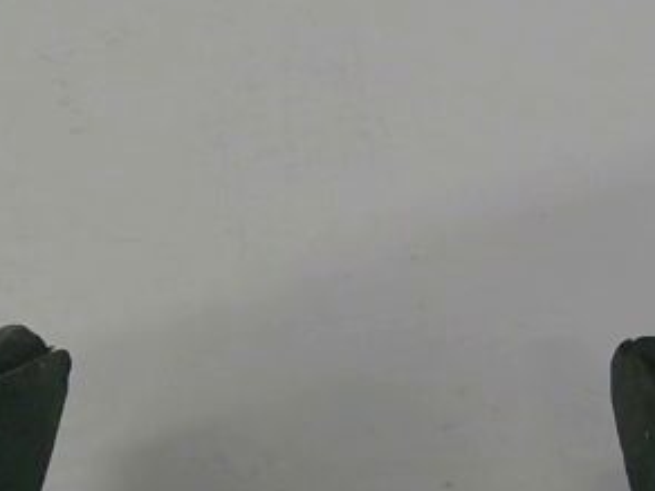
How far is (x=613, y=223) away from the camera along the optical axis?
0.234 m

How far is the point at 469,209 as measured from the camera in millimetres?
232

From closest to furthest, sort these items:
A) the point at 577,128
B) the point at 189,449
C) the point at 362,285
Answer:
the point at 189,449 < the point at 362,285 < the point at 577,128

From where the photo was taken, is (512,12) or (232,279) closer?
(232,279)

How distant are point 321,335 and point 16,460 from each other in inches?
3.54

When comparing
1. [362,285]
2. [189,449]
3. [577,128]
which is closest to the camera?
[189,449]

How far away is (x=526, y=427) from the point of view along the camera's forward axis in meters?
0.207

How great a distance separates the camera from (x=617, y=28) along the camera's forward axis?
26.4 cm

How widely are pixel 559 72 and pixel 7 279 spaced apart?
0.485 ft

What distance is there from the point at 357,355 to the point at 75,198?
0.074 meters

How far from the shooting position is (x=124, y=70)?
24.2 centimetres

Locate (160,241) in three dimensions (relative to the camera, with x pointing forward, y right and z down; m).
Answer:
(0.220, -0.038, -0.001)

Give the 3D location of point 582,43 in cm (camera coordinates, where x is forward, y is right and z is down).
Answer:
(26.1, 6.9, -5.5)

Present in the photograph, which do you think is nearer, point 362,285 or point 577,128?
point 362,285

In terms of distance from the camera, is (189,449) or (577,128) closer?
(189,449)

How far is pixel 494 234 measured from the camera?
0.229 m

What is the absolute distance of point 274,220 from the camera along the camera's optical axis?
0.739 ft

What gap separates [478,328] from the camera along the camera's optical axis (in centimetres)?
21.7

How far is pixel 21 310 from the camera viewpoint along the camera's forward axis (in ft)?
0.686

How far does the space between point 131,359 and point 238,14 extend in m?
0.099

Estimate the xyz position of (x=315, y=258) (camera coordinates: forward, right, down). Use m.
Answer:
(0.221, -0.003, 0.003)

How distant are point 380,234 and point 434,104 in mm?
41

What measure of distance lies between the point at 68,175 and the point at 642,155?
0.465 feet
